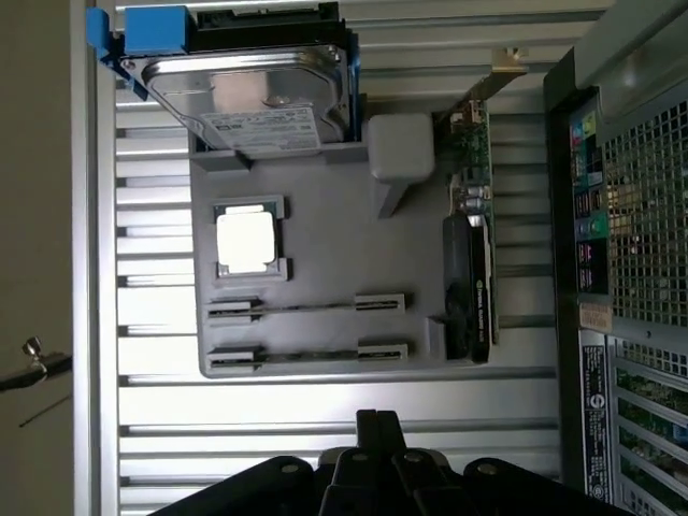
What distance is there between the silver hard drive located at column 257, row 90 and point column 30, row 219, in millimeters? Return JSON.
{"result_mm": 1402}
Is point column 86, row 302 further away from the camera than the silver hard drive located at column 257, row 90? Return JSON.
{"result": true}
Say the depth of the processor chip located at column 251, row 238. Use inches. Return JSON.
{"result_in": 12.3}
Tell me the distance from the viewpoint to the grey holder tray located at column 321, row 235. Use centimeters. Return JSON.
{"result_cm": 32.5}
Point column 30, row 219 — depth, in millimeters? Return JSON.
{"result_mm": 1274}
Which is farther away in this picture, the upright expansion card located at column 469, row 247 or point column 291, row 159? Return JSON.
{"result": "point column 291, row 159"}
